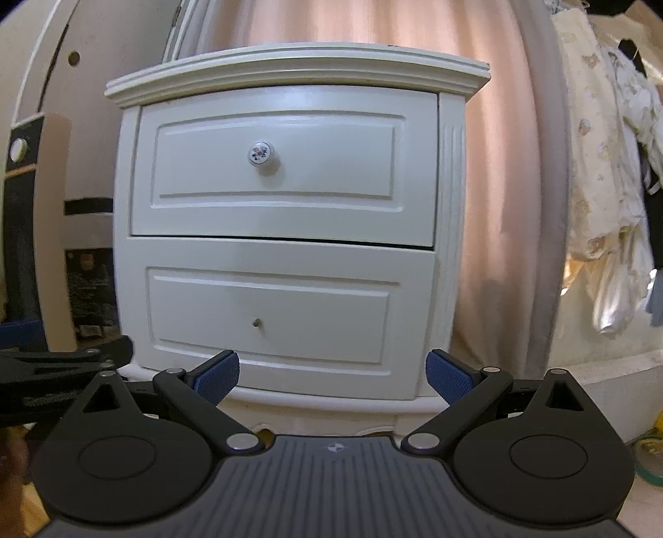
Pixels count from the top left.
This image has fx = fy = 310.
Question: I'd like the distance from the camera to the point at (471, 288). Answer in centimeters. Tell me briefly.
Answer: The depth of the point at (471, 288) is 82.7cm.

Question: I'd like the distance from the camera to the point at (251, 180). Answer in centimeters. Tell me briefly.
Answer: Along the camera's viewing axis, the point at (251, 180) is 34.1cm out.

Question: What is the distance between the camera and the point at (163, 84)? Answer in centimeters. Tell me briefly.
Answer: Along the camera's viewing axis, the point at (163, 84) is 29.7cm out.

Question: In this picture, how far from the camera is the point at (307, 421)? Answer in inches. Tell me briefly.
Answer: The depth of the point at (307, 421) is 15.2in.

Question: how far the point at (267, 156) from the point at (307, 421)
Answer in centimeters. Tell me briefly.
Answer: The vector from the point at (267, 156) to the point at (307, 421) has a length of 33.8cm.

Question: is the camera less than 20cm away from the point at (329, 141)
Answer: Nope

